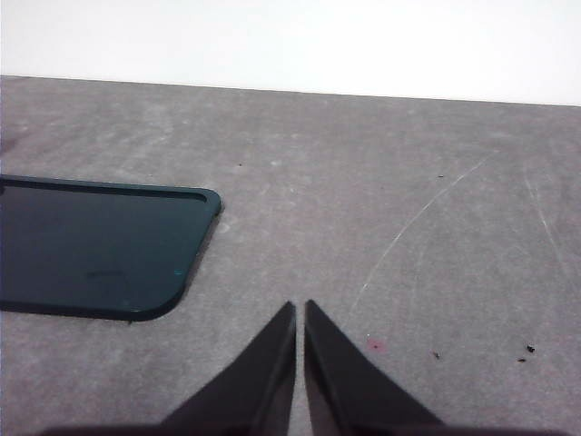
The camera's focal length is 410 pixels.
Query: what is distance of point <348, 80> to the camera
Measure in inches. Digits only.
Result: 26.9
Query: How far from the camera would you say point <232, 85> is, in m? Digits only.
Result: 0.700
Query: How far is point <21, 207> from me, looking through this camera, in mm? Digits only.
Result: 371
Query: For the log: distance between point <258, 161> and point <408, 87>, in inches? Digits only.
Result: 13.5
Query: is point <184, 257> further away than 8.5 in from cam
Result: yes
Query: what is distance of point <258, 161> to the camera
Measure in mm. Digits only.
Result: 475
